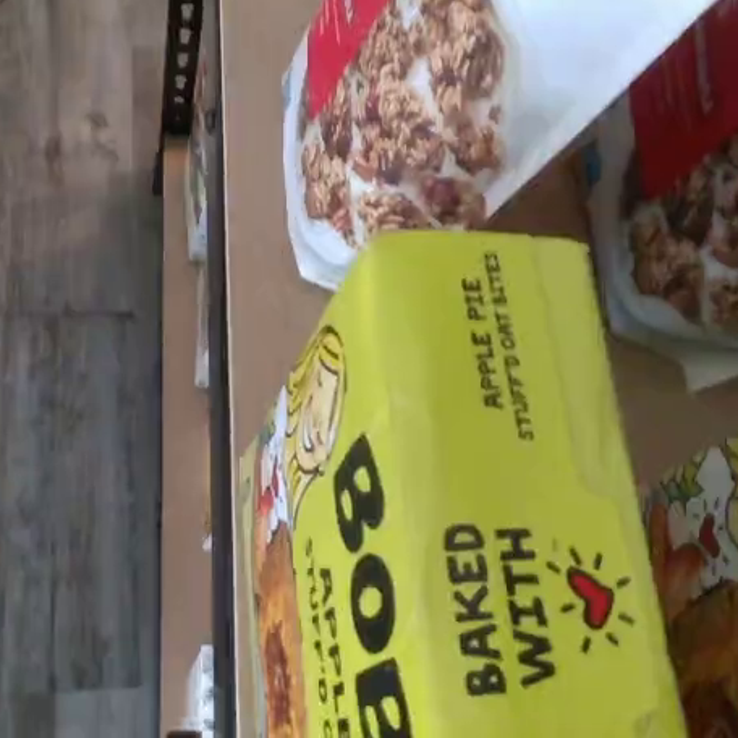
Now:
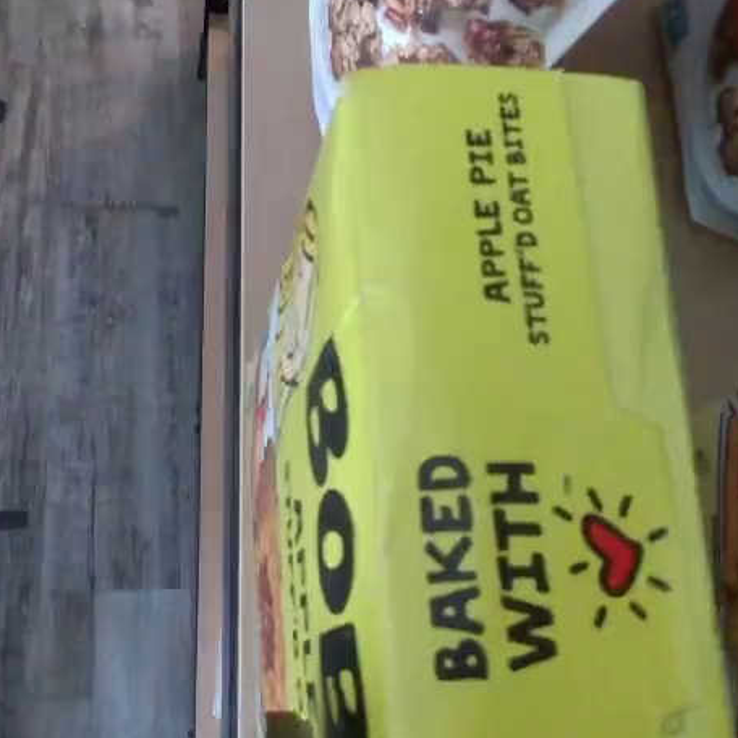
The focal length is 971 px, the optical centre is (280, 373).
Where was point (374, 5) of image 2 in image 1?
[343, 160]
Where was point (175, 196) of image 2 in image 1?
[132, 303]
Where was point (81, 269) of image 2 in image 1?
[41, 373]
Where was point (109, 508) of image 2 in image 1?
[69, 609]
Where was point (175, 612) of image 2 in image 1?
[137, 711]
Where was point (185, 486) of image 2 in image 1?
[144, 584]
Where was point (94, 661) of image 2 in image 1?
out of view
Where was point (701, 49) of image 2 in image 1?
[613, 190]
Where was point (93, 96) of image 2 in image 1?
[52, 209]
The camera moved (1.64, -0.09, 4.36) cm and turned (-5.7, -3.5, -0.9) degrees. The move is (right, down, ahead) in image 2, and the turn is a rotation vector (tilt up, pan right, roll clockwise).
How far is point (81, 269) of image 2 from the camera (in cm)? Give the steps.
In image 1: (41, 373)
Lens distortion: small
With the camera's turn undone = (41, 373) rotated by (5.7, 3.5, 0.9) degrees = (103, 273)
Parallax in x = 103 - 81 = 22 px
Pixels from centre = 103 - 280 = -177 px
Depth = (focal length * move right - pixels from centre * move ahead) / parallax = (971 * 1.64 - (-177) * 4.36) / 22 = (1592.44 - (-771.72)) / 22 = 2364.16 / 22 = 107.5 cm
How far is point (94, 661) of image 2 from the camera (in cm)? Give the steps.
In image 1: out of view, so can't triangulate
Depth: about 95.0 cm
